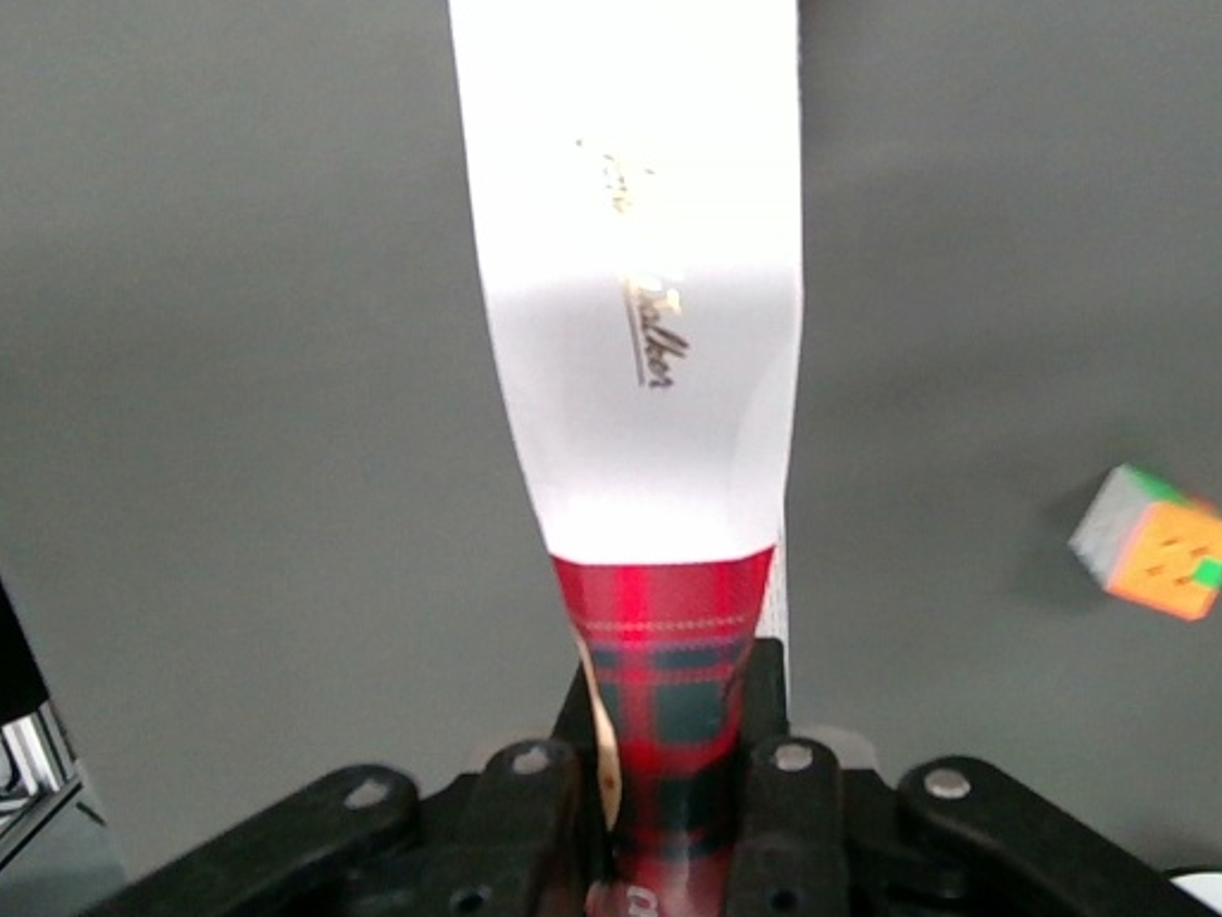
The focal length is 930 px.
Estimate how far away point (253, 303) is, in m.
0.495
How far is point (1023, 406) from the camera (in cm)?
52.4
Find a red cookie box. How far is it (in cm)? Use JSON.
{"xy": [639, 270], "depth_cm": 11.2}
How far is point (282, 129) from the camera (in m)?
0.472
